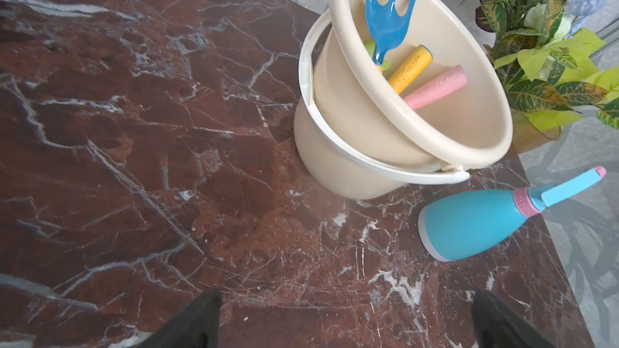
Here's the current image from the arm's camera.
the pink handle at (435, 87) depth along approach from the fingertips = 25.4 cm
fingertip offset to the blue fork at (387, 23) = 4.7 cm to the right, 8.5 cm up, 24.6 cm forward
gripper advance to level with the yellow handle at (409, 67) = 27.5 cm
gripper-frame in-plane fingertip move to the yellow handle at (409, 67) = 8.2 cm to the right, 3.7 cm up
